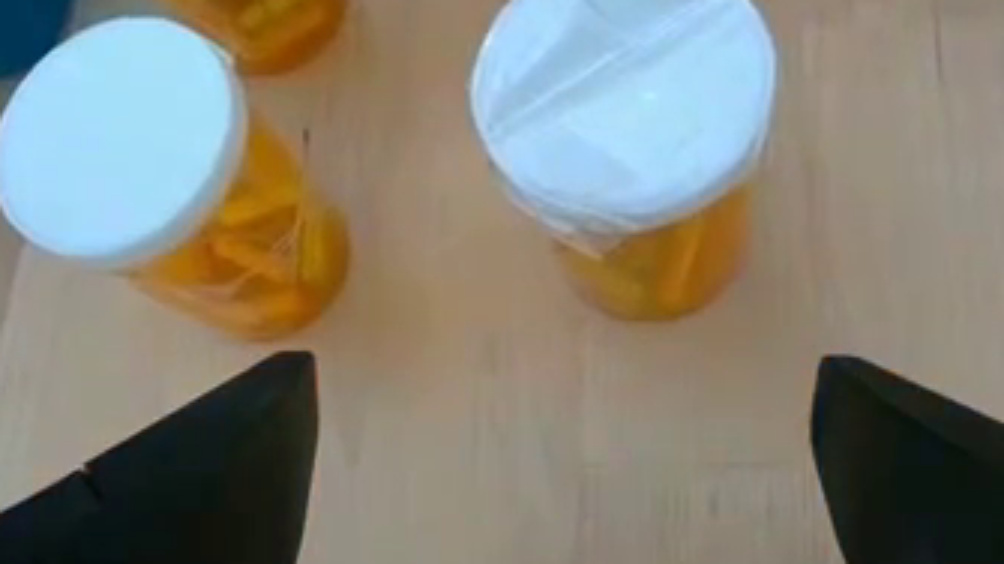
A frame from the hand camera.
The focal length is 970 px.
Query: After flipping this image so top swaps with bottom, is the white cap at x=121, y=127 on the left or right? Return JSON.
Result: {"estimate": "left"}
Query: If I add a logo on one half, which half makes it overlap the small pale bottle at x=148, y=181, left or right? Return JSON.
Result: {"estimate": "left"}
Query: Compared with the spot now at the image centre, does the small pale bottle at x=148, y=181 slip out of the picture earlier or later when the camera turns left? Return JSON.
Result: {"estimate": "later"}
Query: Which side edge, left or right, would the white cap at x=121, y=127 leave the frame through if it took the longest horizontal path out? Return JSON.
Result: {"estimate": "right"}
